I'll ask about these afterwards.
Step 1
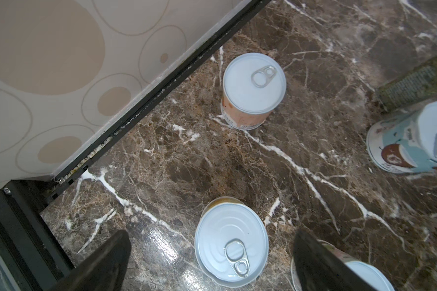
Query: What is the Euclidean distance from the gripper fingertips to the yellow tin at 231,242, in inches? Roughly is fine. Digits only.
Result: 3
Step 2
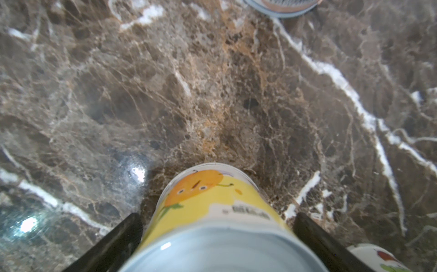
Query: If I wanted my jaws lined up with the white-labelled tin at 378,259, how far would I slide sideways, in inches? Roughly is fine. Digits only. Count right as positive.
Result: +4
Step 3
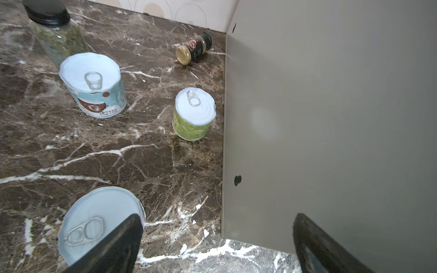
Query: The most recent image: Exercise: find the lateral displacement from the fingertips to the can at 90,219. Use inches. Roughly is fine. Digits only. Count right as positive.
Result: -5
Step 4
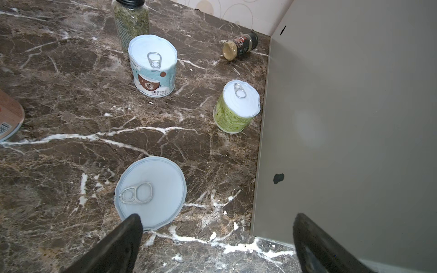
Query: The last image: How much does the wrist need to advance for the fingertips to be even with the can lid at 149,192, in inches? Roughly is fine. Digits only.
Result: 3
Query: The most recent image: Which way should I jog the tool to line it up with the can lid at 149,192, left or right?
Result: left
